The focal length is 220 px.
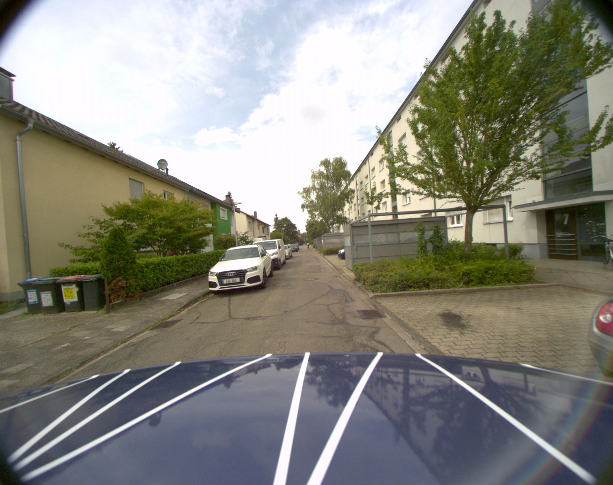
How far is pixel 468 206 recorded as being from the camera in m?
6.14

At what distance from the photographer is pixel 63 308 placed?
215 inches

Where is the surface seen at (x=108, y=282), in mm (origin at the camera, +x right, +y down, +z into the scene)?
(-5143, 976, 5556)

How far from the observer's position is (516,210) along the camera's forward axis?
31.9ft

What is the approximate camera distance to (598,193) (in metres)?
7.51

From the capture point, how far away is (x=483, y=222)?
1248cm

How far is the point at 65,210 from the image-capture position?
26.1 feet

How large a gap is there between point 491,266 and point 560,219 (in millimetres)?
7129

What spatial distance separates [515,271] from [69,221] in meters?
14.9

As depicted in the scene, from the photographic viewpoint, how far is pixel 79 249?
330 inches

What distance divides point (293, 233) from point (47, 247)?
235ft

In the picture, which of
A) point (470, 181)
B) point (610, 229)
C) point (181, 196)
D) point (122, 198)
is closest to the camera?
point (470, 181)

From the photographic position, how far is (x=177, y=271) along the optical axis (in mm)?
8270

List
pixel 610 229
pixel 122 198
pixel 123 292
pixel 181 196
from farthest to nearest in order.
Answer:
pixel 181 196 > pixel 122 198 > pixel 610 229 > pixel 123 292

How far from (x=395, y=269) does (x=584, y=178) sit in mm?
10720

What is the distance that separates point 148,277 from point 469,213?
1020cm

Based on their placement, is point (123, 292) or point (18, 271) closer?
point (123, 292)

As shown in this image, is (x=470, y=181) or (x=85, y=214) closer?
(x=470, y=181)

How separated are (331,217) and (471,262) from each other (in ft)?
95.3

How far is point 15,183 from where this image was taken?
6.58 metres

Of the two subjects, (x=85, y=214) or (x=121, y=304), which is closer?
(x=121, y=304)

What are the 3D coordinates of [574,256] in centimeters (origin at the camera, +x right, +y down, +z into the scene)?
(1074, 45, 866)

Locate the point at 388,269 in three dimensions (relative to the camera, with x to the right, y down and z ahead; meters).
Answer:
(2.55, 0.78, 6.77)
